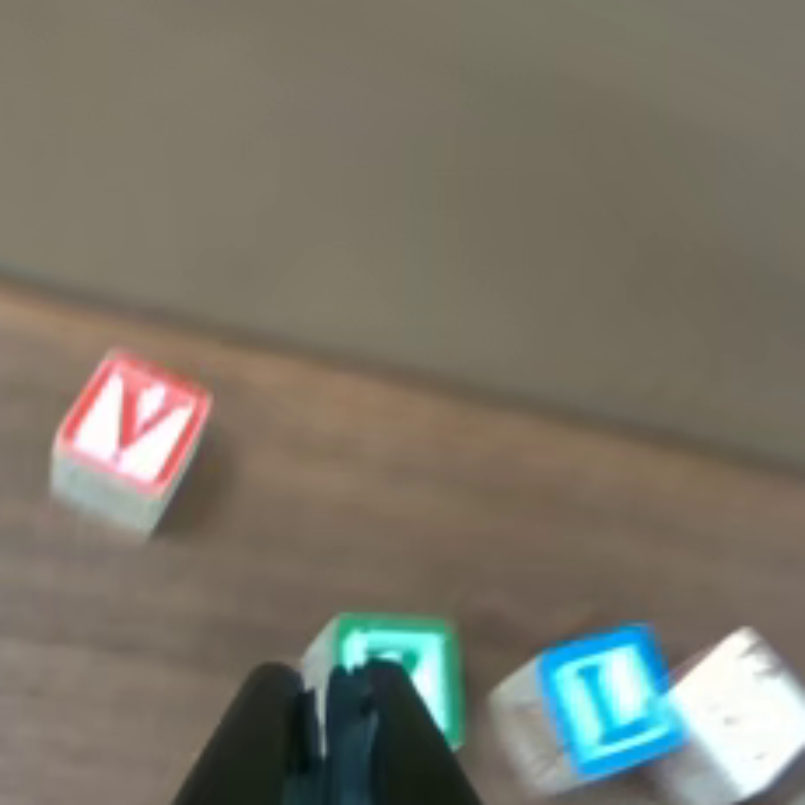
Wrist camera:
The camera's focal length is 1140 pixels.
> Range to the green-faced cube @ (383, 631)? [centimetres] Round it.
27 centimetres
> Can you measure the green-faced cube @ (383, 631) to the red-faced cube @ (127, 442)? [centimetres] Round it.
8 centimetres
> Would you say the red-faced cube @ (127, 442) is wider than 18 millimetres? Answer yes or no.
Yes
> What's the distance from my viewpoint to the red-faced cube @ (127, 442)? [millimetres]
283 millimetres
